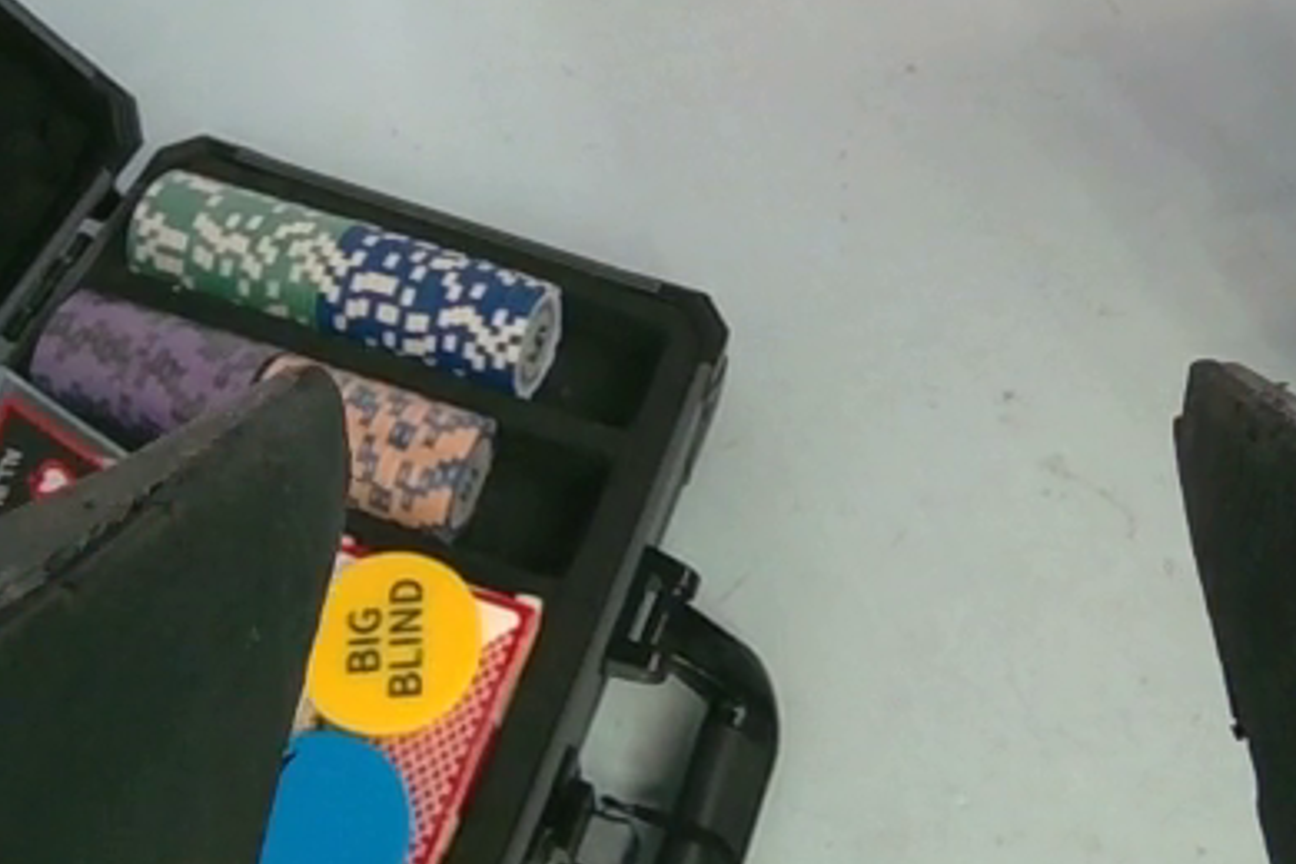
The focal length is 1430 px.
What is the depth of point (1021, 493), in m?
0.504
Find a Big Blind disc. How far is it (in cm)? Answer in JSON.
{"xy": [393, 643], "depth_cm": 38.7}
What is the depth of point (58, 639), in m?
0.089
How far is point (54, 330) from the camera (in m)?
0.432
